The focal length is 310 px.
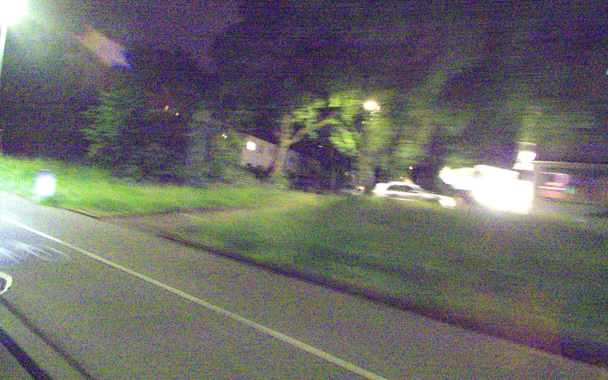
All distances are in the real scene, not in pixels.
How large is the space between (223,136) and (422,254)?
14.0 metres

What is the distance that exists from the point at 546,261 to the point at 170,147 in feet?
53.4

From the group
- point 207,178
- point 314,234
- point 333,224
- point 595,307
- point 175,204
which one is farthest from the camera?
point 207,178

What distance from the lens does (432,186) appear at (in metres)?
32.3

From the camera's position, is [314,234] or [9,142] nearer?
[314,234]

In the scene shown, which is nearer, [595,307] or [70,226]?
[595,307]

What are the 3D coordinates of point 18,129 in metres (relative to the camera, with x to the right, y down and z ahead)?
(-29.14, -6.75, 31.71)

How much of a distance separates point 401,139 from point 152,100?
13295 mm

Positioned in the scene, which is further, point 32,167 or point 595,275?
point 32,167

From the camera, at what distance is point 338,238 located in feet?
22.4

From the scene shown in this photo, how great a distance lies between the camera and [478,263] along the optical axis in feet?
17.4

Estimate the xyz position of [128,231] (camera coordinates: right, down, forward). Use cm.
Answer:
(-425, 76, 750)

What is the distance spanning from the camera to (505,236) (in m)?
6.31

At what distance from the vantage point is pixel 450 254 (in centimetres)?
558

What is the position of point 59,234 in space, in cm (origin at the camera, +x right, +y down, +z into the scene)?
(-497, 69, 632)

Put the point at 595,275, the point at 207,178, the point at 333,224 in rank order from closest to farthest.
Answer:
the point at 595,275, the point at 333,224, the point at 207,178

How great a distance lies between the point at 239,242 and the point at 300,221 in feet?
6.33

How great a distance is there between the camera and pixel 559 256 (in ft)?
17.1

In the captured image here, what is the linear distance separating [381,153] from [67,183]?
12.9 meters

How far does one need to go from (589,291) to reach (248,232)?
245 inches

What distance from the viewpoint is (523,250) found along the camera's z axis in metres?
5.87

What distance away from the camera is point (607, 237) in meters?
6.31

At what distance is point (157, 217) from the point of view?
976 cm
